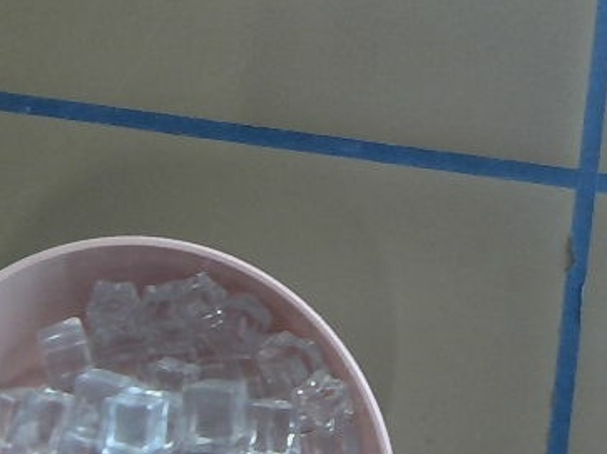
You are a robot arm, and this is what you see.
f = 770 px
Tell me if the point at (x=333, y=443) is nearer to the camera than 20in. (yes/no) Yes.
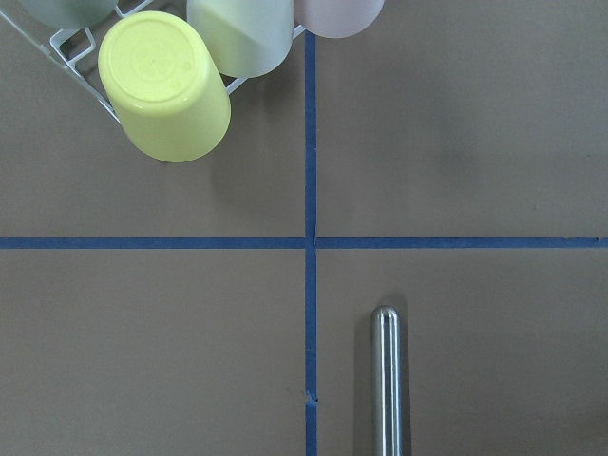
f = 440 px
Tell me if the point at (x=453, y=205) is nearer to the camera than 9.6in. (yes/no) No.
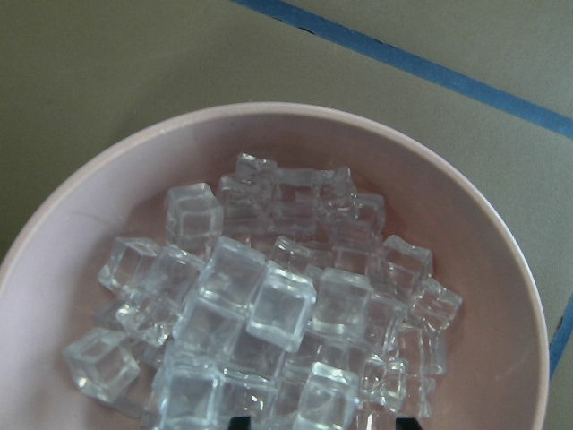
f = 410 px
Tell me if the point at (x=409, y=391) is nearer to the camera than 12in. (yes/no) Yes.
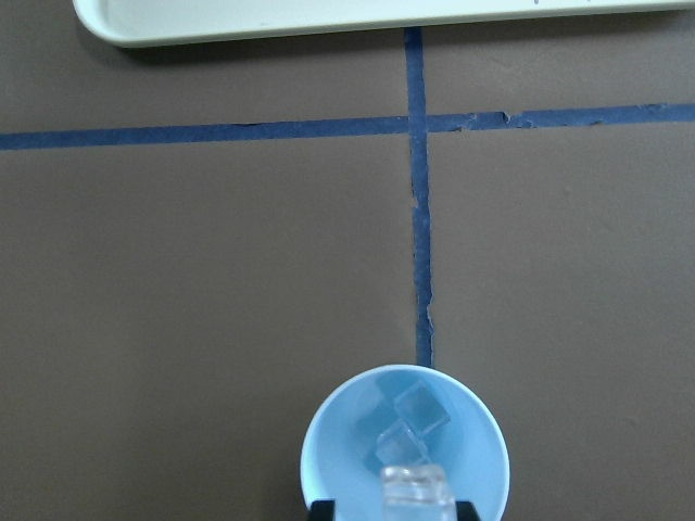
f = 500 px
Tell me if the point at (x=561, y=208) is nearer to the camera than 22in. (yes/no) Yes.
